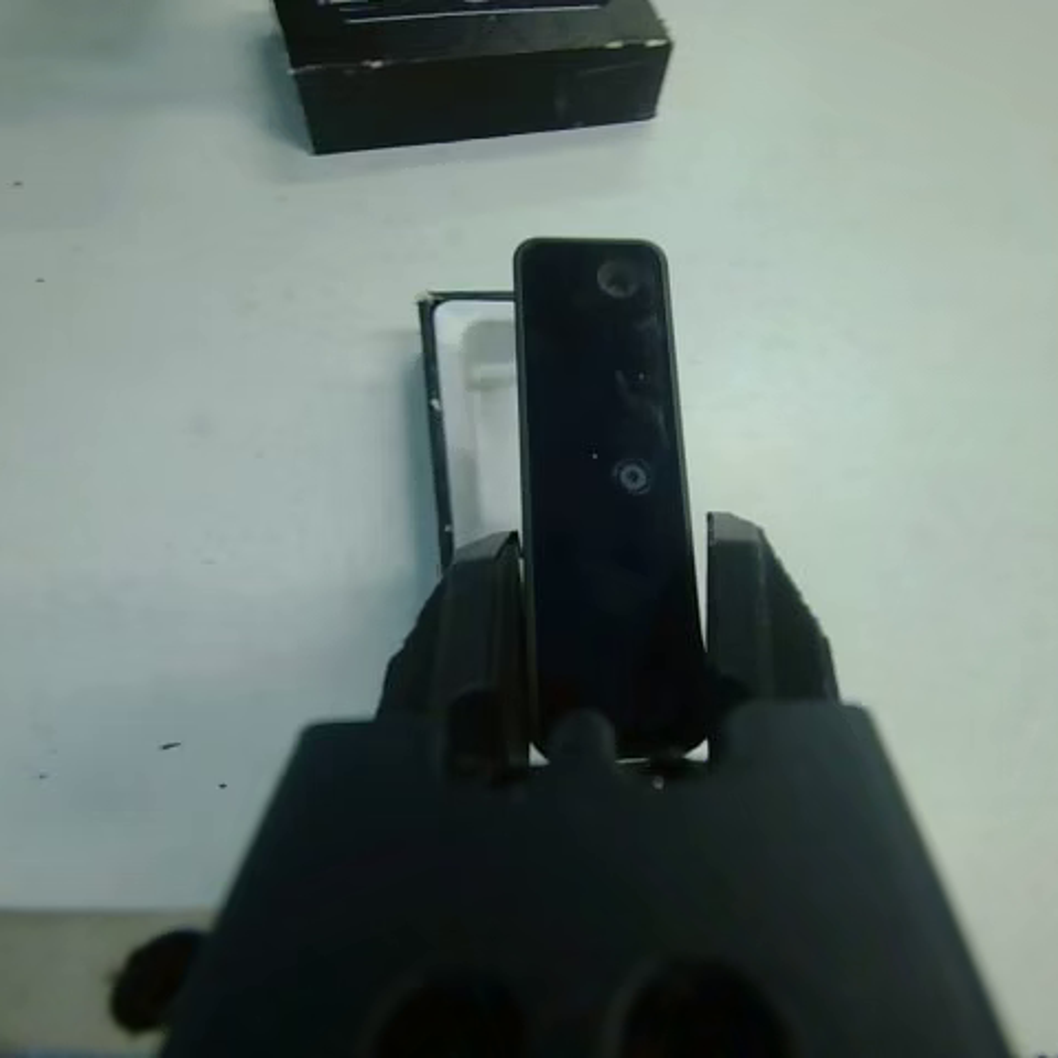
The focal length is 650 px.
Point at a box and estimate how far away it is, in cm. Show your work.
Position in the image: (391, 71)
Opposite edges: (294, 77), (662, 77)
Size in pixels = 662 - 294 = 368 px
Physical size ≈ 10.8 cm
Distance from the camera = focal length × physical size / size in pixels = 650 × 10.8 / 368 = 19.1 cm
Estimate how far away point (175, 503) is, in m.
0.16
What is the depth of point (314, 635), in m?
0.15
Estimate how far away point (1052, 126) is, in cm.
25.8
